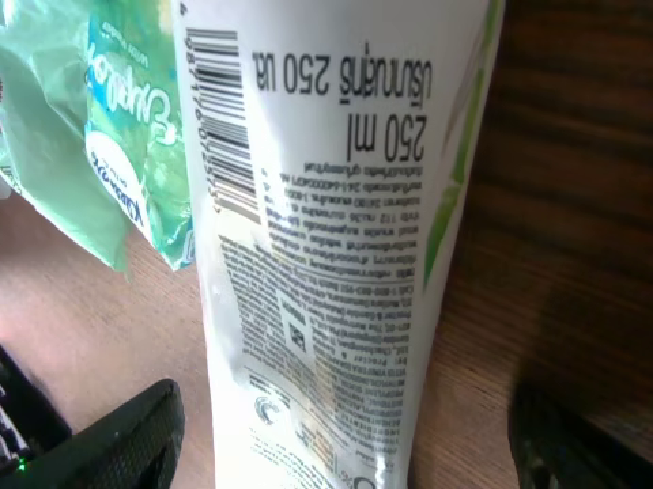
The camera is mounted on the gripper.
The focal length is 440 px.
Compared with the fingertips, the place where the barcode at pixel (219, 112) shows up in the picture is higher.
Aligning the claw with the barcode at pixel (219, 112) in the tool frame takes 0.02 m to the left and 0.06 m up.
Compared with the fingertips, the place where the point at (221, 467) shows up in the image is lower.
